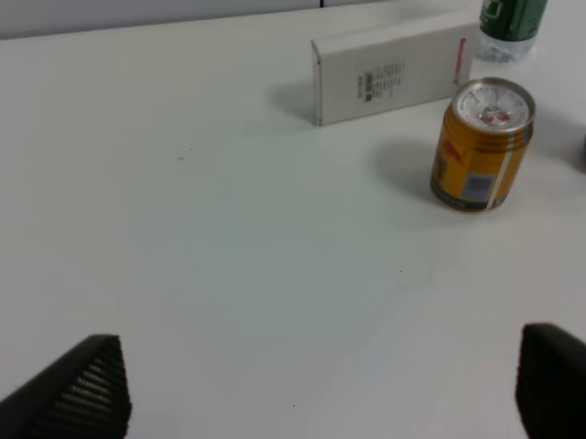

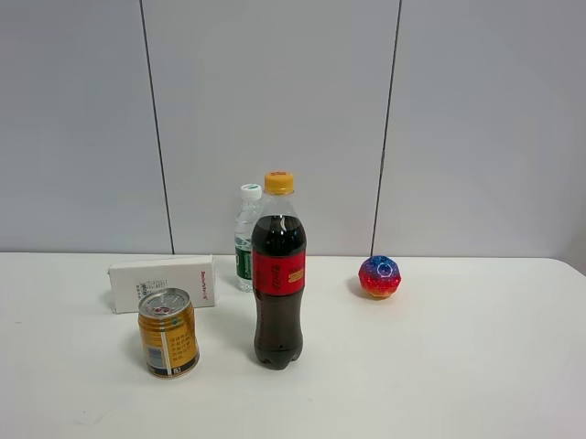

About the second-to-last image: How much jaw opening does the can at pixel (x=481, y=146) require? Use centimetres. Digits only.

6.0

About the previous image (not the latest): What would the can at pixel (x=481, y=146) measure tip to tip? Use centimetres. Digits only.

10.2

